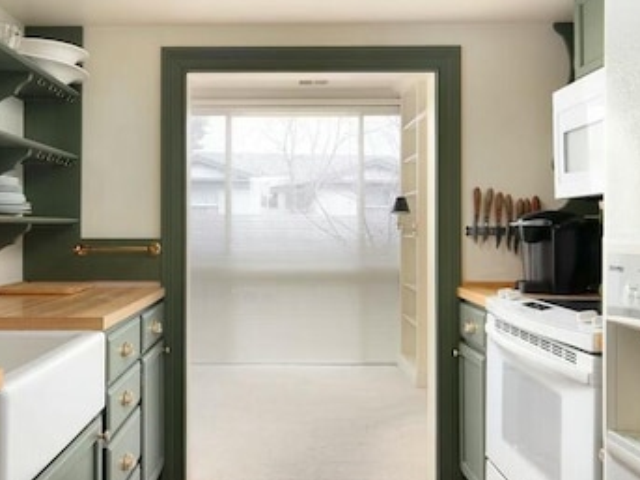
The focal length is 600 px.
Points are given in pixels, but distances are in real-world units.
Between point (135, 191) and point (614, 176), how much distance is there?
6.56ft

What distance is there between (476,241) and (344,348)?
2.67m

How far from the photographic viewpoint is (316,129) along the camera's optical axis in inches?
203

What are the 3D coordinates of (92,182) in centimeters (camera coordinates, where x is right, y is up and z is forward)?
(-103, 26, 264)

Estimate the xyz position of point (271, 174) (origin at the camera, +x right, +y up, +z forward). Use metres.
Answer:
(-0.43, 0.56, 5.15)

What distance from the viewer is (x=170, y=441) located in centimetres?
261

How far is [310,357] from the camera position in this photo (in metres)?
5.18

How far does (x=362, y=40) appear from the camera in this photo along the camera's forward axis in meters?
2.70

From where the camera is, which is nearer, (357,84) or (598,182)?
(598,182)

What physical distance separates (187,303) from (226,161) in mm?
2627

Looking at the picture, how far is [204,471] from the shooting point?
290 centimetres

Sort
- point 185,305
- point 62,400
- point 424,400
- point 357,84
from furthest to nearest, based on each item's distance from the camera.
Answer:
point 357,84 > point 424,400 > point 185,305 > point 62,400

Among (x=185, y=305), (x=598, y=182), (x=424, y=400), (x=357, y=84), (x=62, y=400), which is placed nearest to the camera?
(x=62, y=400)

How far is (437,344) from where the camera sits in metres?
2.71

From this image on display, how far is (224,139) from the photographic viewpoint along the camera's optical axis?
5.10 m

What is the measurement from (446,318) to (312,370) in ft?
8.14

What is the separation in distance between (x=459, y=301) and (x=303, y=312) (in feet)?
8.70

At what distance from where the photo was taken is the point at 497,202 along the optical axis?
273cm

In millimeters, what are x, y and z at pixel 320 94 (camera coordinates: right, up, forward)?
(-10, 1234, 5100)

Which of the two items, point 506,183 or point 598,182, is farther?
point 506,183

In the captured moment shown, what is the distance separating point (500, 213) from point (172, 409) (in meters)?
1.69

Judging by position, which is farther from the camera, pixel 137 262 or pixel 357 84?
pixel 357 84

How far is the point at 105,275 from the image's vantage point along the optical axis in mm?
2646
